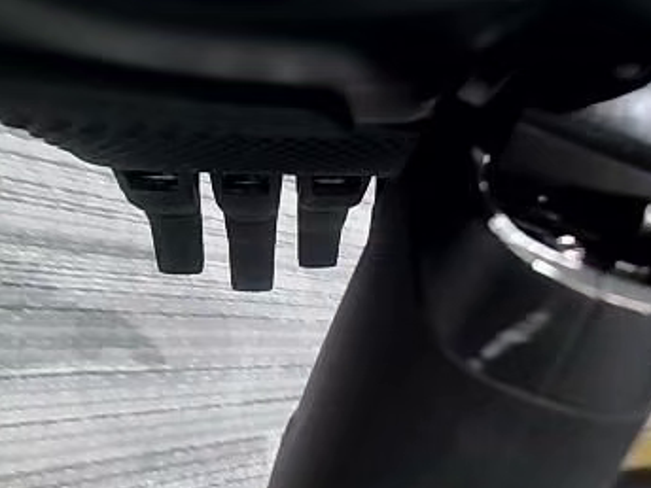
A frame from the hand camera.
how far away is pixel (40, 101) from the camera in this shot 6 centimeters
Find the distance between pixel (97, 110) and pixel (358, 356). 4 centimeters
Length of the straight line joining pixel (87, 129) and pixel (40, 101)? 1 centimeter
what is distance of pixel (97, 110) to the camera 6 centimeters
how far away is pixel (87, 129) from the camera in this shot 7 centimeters
